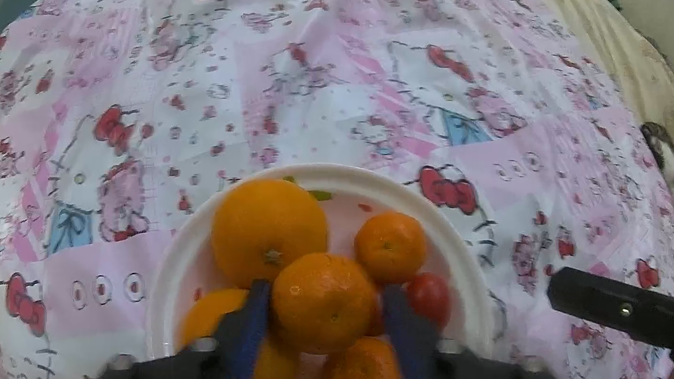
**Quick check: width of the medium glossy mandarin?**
4.2 cm

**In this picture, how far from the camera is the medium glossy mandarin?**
9.9 cm

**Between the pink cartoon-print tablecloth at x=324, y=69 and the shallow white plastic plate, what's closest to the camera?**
the shallow white plastic plate

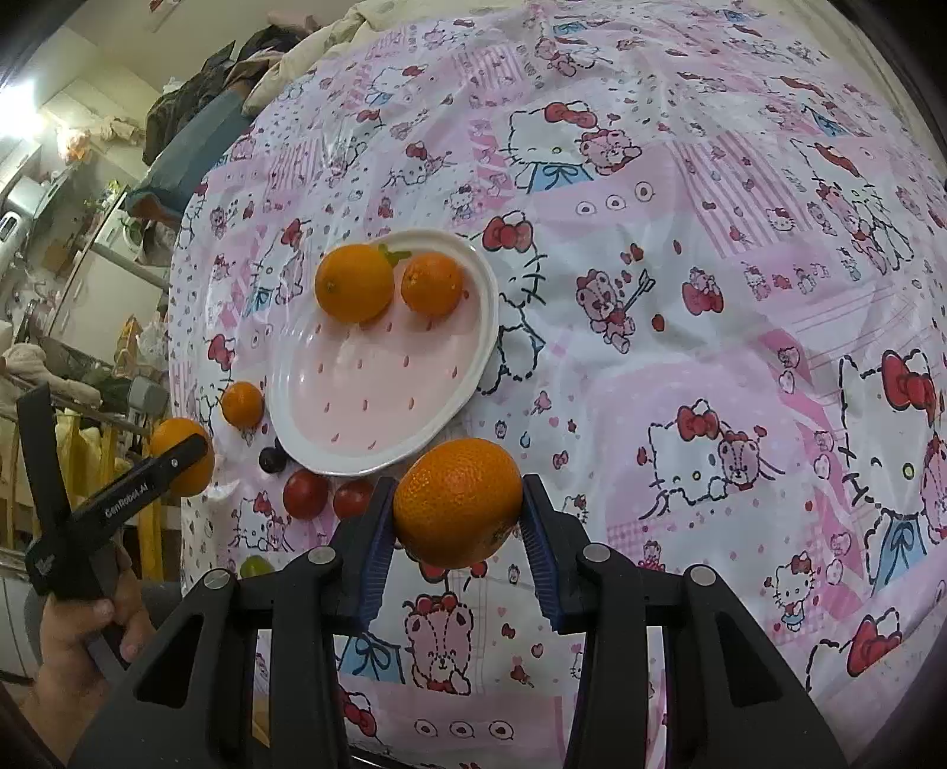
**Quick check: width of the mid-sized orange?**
4.2 cm

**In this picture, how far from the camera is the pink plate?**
23.5 cm

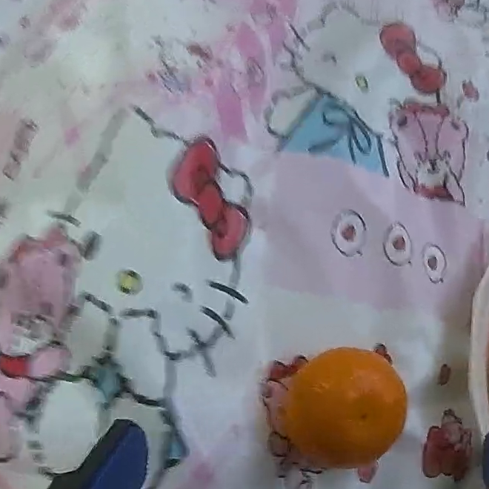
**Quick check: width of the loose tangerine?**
4.4 cm

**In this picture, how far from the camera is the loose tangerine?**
14.4 cm

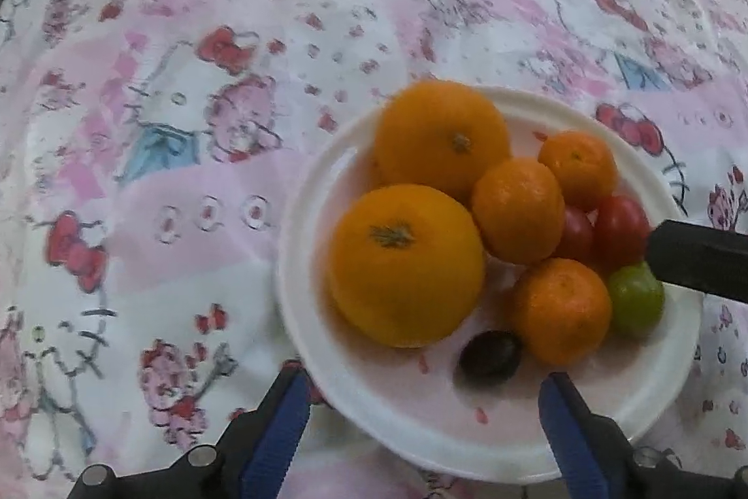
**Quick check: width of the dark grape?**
2.6 cm

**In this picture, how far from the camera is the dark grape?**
16.0 cm

